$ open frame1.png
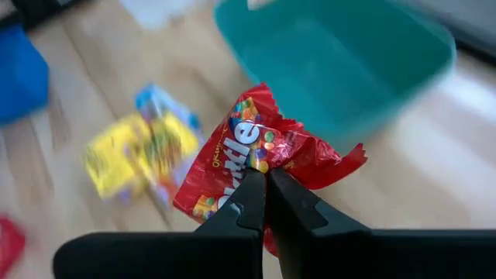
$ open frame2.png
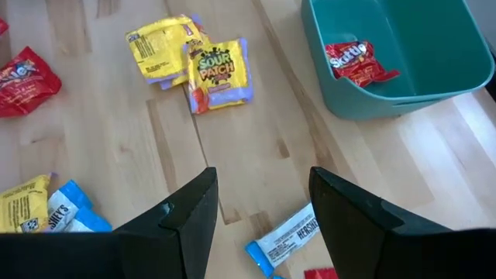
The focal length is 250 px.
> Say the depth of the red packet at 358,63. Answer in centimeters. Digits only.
29.3
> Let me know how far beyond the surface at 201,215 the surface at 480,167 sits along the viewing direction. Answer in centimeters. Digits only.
21.0
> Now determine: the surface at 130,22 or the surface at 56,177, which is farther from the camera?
surface at 130,22
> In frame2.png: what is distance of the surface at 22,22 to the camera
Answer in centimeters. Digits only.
30.1
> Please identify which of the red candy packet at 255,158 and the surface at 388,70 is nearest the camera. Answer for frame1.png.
red candy packet at 255,158
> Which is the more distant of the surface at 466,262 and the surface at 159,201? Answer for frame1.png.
surface at 159,201
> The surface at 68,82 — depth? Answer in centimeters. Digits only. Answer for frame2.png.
28.2
